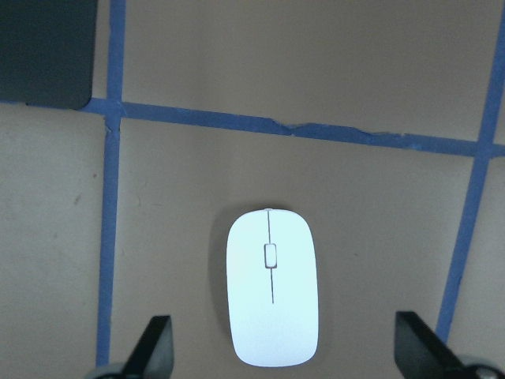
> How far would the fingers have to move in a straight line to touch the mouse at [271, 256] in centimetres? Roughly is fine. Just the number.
7
